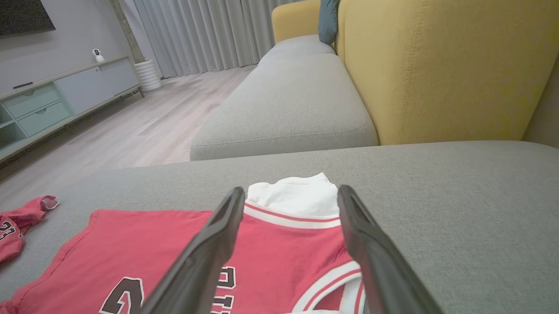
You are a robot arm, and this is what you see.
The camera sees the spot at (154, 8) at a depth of 3.504 metres.
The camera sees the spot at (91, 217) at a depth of 0.393 metres.
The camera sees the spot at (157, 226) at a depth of 0.339 metres.
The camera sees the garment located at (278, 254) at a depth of 0.257 metres.
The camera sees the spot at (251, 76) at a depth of 1.272 metres.
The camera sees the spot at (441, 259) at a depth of 0.224 metres.
